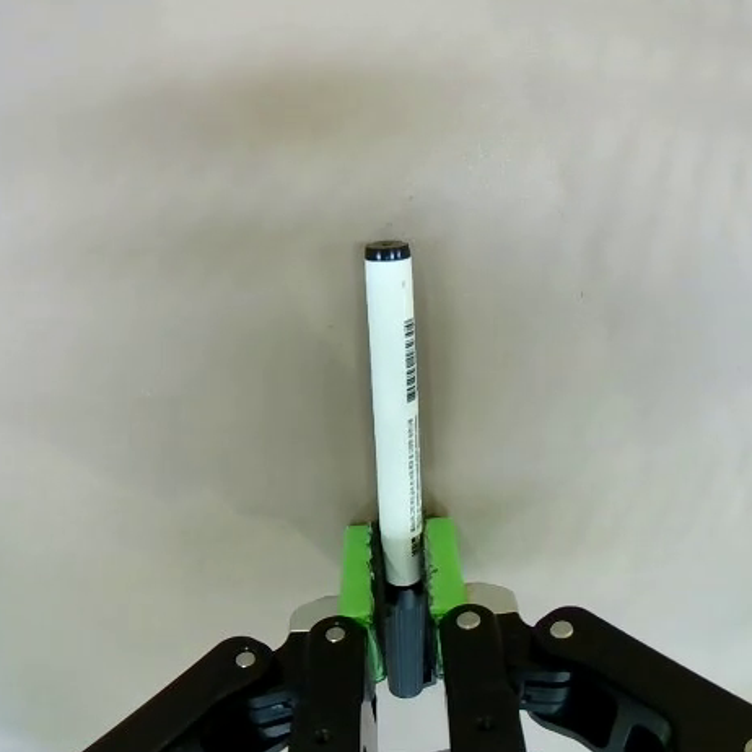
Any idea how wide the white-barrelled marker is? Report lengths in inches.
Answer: About 0.4 in.
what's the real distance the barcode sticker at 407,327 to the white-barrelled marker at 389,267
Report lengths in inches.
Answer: It comes to 0.6 in.
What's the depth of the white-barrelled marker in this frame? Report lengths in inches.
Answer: Around 4.8 in.
